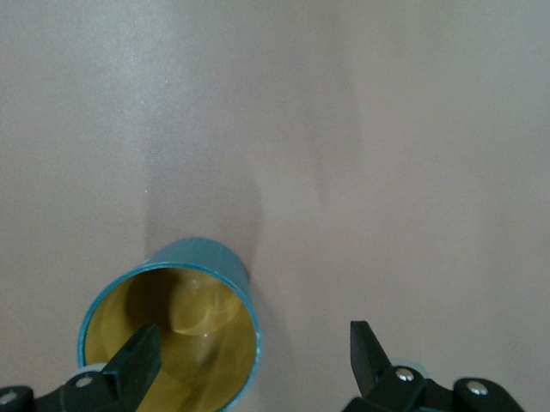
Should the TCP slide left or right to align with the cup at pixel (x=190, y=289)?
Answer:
Left.
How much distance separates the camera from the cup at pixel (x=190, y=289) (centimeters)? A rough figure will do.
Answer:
23cm.
